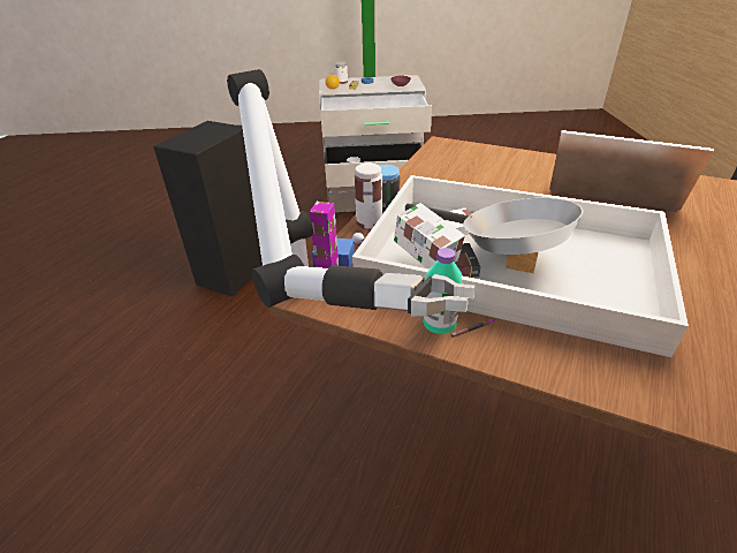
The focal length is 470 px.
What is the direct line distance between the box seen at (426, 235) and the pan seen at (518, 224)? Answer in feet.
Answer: 0.8 feet
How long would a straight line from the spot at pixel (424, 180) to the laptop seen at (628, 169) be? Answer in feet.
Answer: 1.6 feet
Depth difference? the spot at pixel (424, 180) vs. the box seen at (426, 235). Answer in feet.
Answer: 0.9 feet
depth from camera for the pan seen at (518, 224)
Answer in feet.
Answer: 3.5 feet
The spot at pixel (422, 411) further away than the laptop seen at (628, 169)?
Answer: yes
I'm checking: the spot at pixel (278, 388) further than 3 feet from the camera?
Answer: yes
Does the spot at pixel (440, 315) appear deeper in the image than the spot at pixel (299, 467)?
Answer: no
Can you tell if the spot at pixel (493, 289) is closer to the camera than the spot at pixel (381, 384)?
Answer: yes
